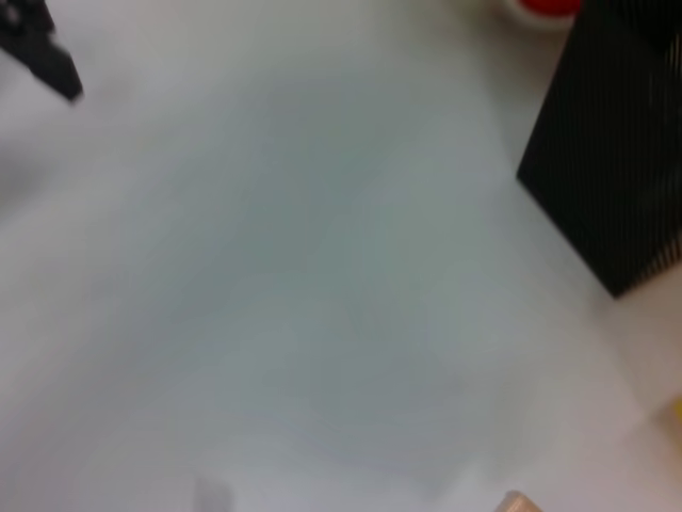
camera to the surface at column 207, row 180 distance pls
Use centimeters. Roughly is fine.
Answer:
It's about 31 cm away.
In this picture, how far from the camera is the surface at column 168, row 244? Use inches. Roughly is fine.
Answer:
About 12 in.
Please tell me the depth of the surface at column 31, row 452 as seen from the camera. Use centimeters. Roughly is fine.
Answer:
It's 26 cm away.
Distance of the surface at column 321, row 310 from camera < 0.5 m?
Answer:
yes
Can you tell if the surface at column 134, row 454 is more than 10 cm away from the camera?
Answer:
yes
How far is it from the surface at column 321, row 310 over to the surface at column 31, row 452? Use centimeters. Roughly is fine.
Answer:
About 13 cm.
